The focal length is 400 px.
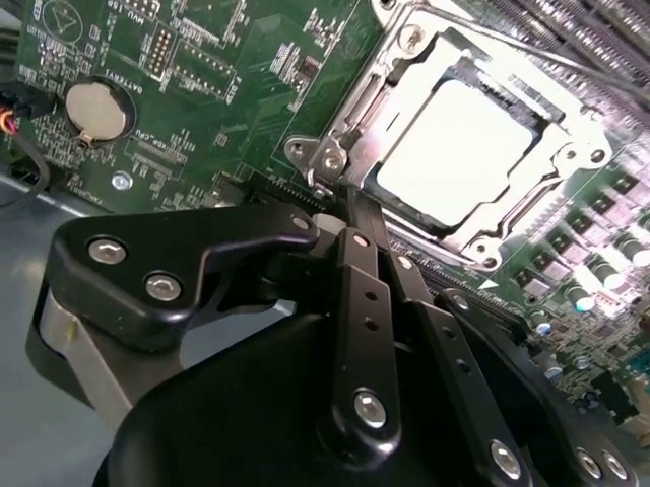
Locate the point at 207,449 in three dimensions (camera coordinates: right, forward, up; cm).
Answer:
(-1.6, 5.5, -2.9)

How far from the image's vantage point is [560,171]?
144mm

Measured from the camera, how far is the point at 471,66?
126mm

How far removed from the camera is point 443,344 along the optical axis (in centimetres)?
8.6

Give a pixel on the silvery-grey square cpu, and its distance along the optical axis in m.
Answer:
[462, 152], 0.138 m

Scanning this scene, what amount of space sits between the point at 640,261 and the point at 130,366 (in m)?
0.184

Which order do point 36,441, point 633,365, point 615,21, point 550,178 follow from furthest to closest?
point 36,441 → point 633,365 → point 550,178 → point 615,21

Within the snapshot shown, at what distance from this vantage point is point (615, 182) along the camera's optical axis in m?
0.151

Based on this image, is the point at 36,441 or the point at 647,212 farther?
the point at 36,441

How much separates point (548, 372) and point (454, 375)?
151 mm

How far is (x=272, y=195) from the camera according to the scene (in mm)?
152

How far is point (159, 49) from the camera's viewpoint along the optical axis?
131mm

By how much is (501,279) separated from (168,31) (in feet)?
0.526

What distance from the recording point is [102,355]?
6.7 centimetres

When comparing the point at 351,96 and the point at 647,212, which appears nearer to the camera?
the point at 351,96

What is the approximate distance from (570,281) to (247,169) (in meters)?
0.146

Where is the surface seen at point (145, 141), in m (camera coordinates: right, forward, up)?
(-0.065, 0.148, 0.037)

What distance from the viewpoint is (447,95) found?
12.8 cm
